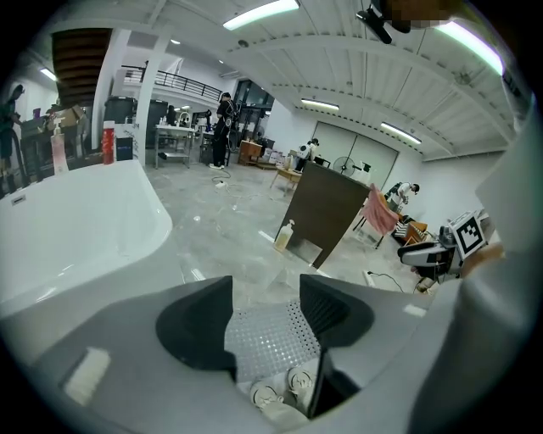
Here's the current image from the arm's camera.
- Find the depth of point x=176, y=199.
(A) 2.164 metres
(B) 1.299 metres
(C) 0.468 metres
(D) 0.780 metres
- B
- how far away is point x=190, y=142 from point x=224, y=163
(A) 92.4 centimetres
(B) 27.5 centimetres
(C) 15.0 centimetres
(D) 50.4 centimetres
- A
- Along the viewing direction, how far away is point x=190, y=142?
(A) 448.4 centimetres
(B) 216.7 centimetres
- B
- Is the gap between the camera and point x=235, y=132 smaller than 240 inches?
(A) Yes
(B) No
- A
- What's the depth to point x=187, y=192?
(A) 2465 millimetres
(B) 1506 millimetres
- B
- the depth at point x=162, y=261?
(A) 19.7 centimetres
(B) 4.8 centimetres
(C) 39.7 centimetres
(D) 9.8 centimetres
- A
